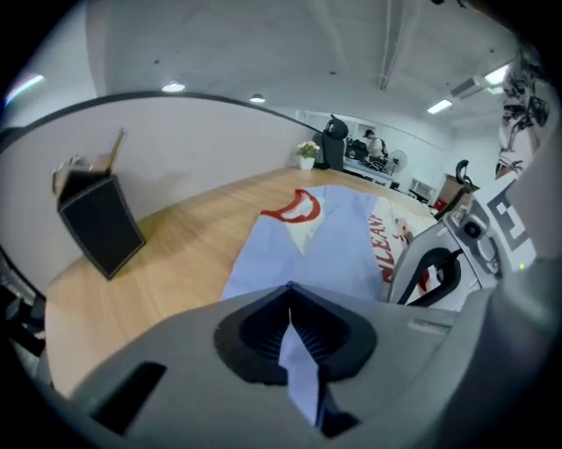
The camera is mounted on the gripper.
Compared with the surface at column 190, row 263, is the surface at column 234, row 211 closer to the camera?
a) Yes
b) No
b
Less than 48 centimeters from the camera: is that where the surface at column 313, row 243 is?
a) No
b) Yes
b
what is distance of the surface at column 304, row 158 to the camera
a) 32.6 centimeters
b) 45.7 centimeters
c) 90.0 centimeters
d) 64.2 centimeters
d
